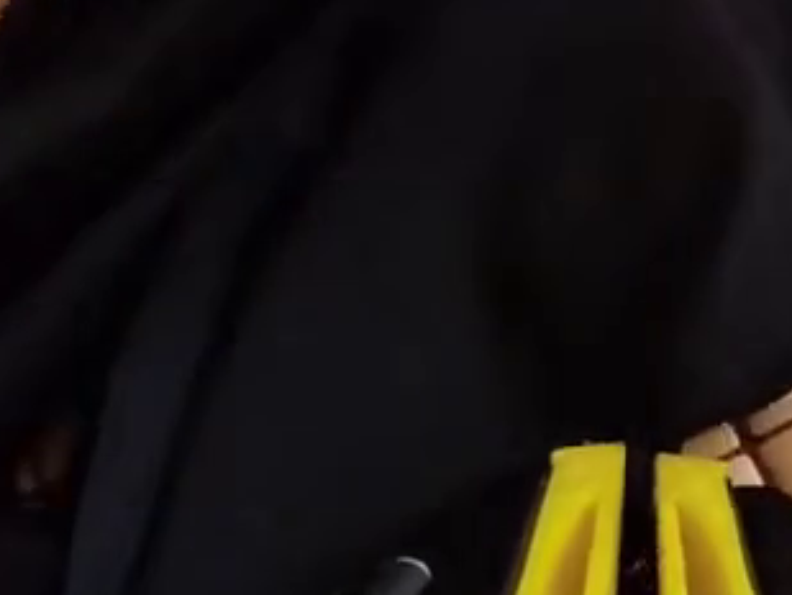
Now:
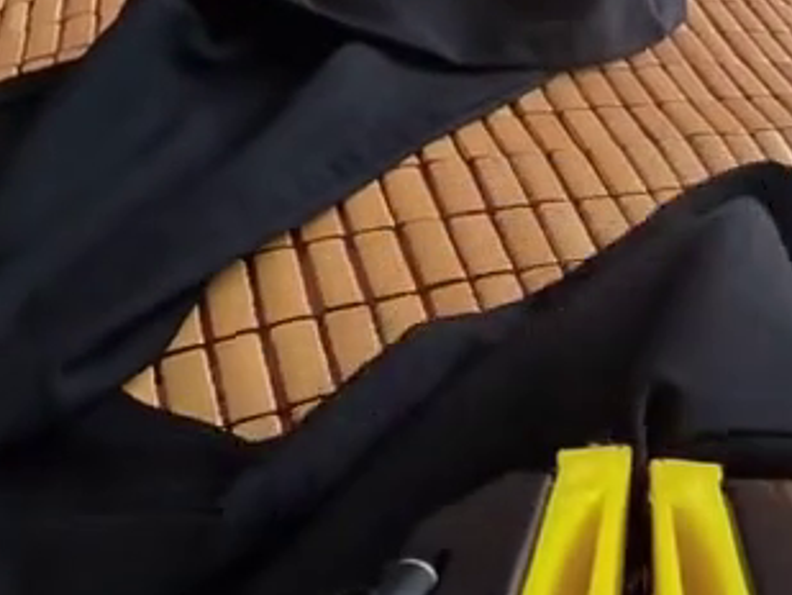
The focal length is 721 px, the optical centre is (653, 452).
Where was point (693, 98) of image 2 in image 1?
out of view
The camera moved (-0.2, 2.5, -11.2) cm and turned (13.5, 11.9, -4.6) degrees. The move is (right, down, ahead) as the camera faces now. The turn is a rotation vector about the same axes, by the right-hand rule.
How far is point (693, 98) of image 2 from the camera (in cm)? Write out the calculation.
In image 1: out of view, so can't triangulate
Depth by eye: about 42.9 cm
